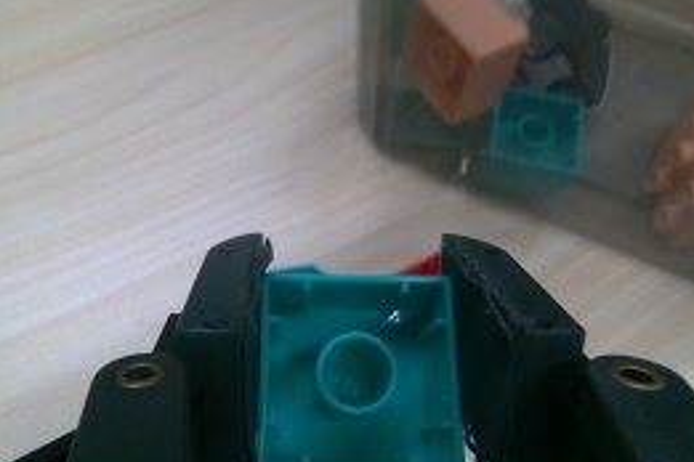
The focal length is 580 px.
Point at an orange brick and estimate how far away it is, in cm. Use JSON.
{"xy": [469, 35], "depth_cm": 16.9}
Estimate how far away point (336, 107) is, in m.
0.24
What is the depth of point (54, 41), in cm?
26.0
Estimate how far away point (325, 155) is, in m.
0.23
